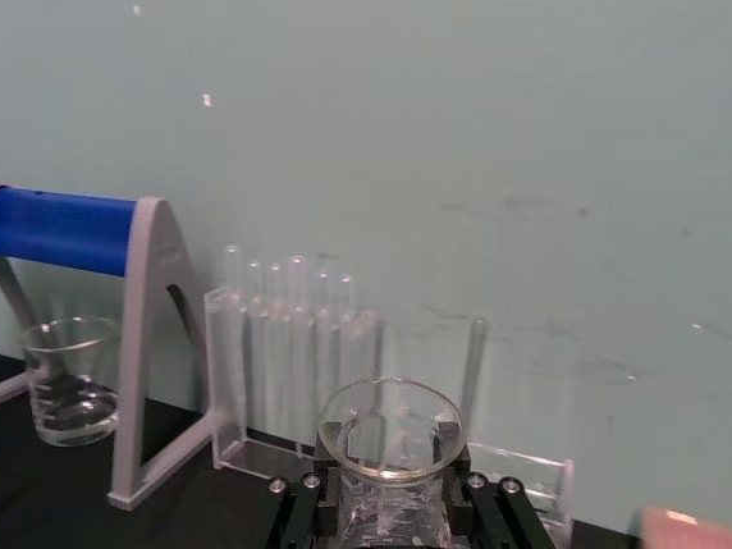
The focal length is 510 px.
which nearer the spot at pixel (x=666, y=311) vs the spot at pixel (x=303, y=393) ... The spot at pixel (x=666, y=311).
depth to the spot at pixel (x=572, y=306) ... 41 cm.
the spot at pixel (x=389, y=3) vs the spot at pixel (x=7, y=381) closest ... The spot at pixel (x=389, y=3).
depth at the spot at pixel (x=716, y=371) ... 38 cm.
